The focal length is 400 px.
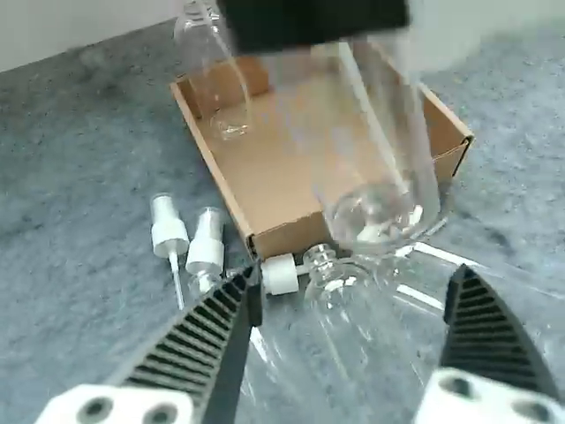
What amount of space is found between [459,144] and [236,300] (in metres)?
0.191

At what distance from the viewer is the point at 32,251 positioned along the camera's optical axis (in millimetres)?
275

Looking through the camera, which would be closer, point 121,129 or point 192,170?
point 192,170

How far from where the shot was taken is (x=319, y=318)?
232 mm

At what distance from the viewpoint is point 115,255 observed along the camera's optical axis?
26.8 cm

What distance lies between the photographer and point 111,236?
0.906ft

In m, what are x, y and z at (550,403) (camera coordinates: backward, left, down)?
(-0.071, -0.048, 0.034)

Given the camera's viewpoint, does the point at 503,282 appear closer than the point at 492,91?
Yes

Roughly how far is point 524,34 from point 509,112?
101 millimetres

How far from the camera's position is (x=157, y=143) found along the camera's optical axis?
0.319m

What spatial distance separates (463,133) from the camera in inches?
9.50

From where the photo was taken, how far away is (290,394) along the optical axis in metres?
0.213

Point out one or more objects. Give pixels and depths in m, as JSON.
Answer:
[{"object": "box floor", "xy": [274, 172], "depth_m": 0.291}]

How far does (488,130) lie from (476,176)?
0.046 m

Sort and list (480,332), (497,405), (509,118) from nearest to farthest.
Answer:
1. (497,405)
2. (480,332)
3. (509,118)

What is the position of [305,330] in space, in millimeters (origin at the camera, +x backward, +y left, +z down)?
(-229, -14, 68)

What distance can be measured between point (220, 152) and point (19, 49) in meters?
0.244

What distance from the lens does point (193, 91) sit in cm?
30.5
